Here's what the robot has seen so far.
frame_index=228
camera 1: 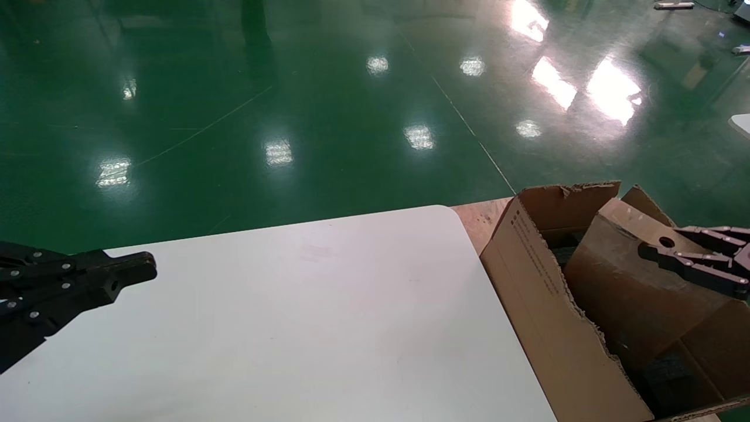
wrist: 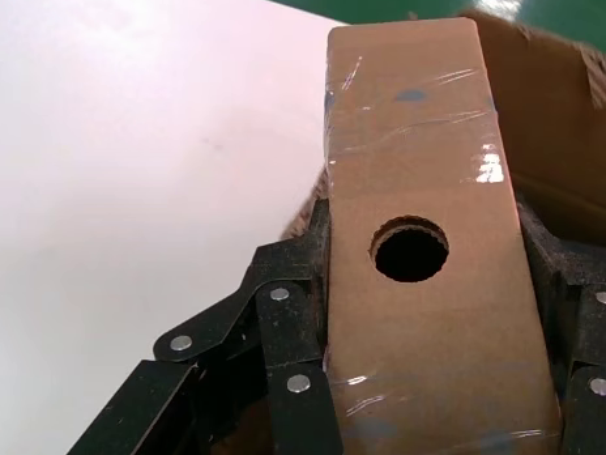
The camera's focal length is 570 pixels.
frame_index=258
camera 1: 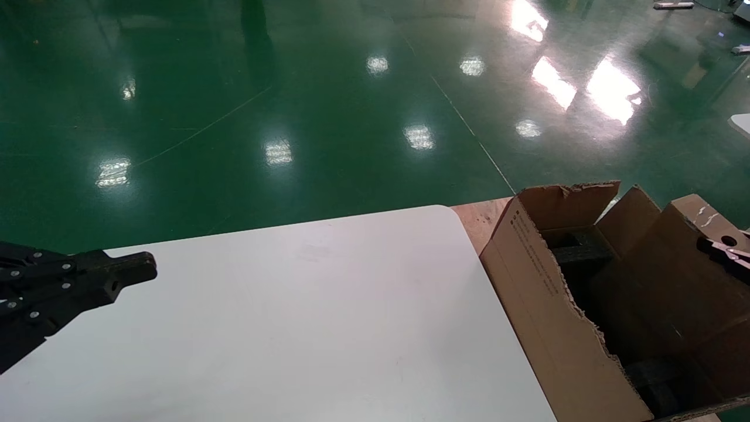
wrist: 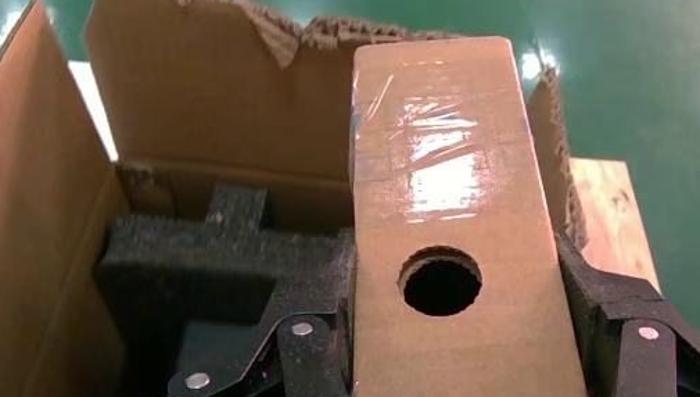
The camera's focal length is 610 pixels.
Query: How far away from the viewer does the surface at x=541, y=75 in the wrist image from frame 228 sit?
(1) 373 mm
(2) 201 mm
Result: (1)
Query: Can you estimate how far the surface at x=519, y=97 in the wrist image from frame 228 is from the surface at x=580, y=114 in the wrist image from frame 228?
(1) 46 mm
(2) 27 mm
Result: (1)
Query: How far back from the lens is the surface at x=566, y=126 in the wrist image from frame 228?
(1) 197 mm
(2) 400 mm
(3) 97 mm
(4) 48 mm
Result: (2)
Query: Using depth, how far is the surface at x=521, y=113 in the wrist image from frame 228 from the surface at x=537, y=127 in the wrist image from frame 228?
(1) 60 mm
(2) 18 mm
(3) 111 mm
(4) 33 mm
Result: (2)
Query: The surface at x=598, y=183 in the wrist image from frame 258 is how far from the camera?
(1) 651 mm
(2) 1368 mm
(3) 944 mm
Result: (2)
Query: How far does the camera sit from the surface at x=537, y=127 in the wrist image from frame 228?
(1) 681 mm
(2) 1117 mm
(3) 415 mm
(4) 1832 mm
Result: (3)
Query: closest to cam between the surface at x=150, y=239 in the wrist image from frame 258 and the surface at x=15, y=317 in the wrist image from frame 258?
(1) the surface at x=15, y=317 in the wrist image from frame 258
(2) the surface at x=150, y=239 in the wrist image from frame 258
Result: (1)
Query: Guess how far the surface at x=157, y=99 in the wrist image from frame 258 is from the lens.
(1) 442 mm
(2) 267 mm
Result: (1)
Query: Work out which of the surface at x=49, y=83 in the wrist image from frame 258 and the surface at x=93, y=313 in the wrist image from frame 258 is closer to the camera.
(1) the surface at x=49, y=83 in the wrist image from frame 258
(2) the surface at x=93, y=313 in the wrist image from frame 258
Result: (1)
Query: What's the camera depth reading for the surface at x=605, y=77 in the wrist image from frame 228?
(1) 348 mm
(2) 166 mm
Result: (1)
